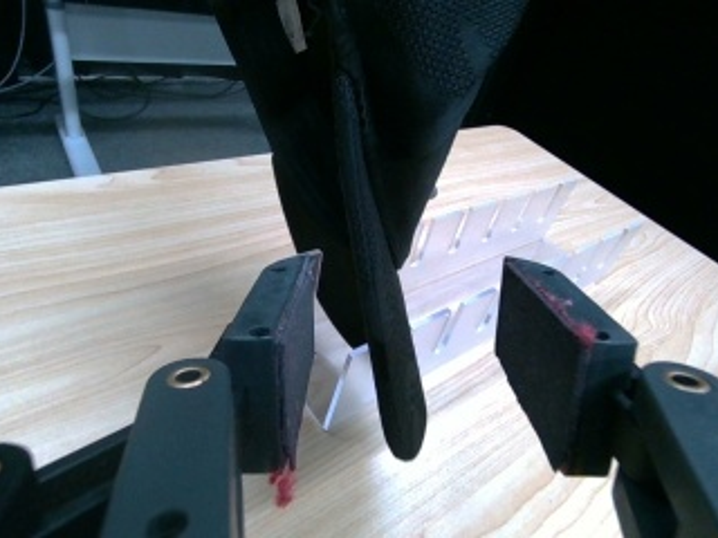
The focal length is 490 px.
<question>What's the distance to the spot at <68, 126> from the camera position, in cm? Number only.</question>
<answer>143.8</answer>
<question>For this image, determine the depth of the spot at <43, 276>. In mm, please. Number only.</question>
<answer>291</answer>
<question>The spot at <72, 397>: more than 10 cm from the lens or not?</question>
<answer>Yep.</answer>
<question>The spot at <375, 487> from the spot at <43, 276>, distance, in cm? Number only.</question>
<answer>22.9</answer>
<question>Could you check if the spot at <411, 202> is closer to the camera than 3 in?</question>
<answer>Nope.</answer>
